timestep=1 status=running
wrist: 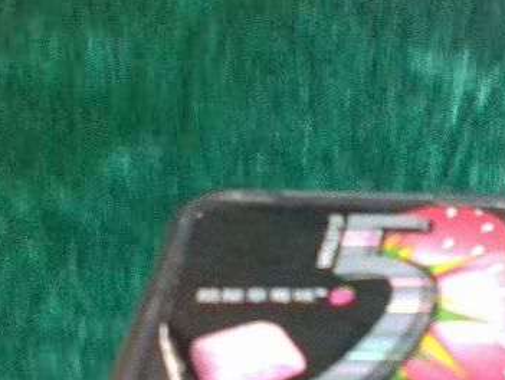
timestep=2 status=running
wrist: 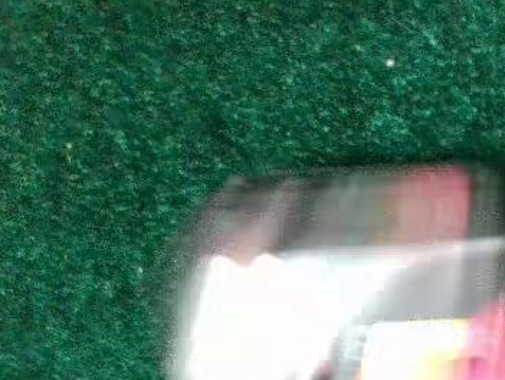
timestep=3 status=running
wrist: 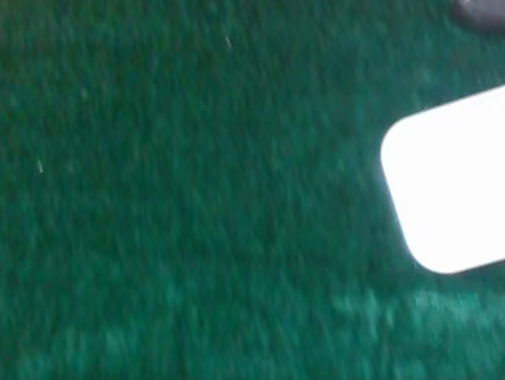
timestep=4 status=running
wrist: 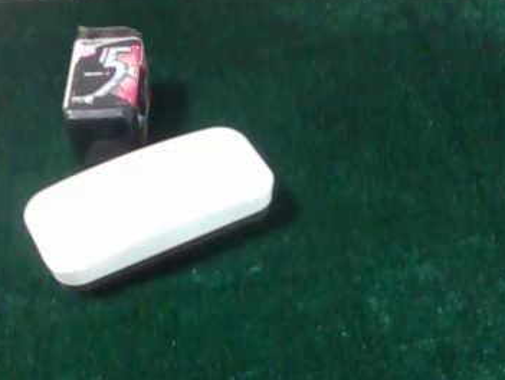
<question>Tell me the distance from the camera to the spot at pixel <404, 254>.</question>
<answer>481 millimeters.</answer>
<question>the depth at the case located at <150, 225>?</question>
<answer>468 millimeters.</answer>
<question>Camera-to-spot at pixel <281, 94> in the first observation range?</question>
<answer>279 millimeters.</answer>
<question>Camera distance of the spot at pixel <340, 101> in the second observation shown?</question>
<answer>149 millimeters.</answer>
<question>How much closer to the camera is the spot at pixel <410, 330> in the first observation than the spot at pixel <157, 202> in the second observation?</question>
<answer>78 millimeters.</answer>
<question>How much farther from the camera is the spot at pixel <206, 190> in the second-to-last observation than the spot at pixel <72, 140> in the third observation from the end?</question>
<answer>222 millimeters.</answer>
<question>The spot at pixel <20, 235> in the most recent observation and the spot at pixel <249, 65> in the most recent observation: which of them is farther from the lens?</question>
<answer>The spot at pixel <249, 65> in the most recent observation.</answer>
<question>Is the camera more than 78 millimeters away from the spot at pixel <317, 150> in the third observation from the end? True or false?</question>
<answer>True.</answer>
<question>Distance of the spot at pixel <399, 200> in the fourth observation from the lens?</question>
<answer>509 millimeters.</answer>
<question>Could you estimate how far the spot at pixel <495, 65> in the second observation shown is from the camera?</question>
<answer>146 millimeters.</answer>
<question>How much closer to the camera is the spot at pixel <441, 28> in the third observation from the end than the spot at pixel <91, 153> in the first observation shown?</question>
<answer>148 millimeters.</answer>
